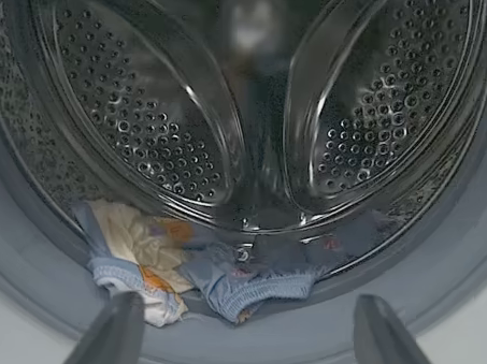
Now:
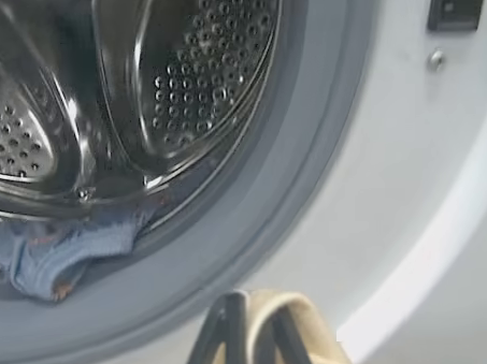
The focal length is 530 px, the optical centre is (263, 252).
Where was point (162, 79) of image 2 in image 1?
[335, 131]
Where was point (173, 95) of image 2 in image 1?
[342, 145]
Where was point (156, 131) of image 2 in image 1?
[320, 175]
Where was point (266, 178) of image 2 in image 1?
[451, 259]
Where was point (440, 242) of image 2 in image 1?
out of view
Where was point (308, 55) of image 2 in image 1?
out of view
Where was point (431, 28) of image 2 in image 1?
out of view
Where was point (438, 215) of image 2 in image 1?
out of view
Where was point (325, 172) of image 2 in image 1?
out of view
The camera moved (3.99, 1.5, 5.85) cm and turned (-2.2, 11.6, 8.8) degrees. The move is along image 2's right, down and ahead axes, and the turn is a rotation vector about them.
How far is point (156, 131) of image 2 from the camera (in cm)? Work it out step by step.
Same point in image 1: (320, 175)
Lens distortion: small
Without the rotation = (320, 175) rotated by (2.2, -11.6, -8.8) degrees = (199, 154)
Parallax in x = 199 - 156 = 43 px
Pixels from centre = 199 - 263 = -64 px
Depth = (focal length * move right - pixels from centre * move ahead) / parallax = (530 * 3.99 - (-64) * 5.85) / 43 = (2114.7 - (-374.4)) / 43 = 2489.1 / 43 = 57.9 cm
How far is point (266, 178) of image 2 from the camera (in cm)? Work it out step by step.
Same point in image 1: (451, 259)
Lens distortion: small
Without the rotation = (451, 259) rotated by (2.2, -11.6, -8.8) degrees = (335, 219)
Parallax in x = 335 - 266 = 69 px
Pixels from centre = 335 - 263 = 72 px
Depth = (focal length * move right - pixels from centre * move ahead) / parallax = (530 * 3.99 - 72 * 5.85) / 69 = (2114.7 - 421.2) / 69 = 1693.5 / 69 = 24.5 cm
